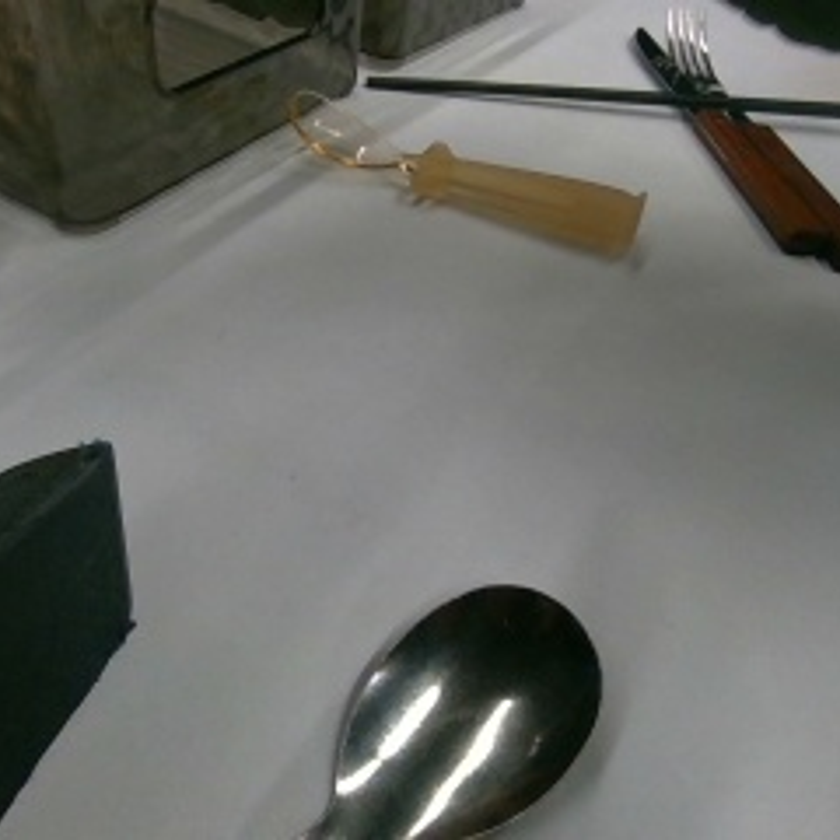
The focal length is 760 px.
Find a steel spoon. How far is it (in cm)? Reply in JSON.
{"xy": [474, 712], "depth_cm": 13.6}
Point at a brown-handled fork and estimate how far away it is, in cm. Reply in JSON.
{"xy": [768, 166], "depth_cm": 30.8}
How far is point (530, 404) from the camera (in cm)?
20.7
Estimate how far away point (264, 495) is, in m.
0.17
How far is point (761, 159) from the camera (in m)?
0.31
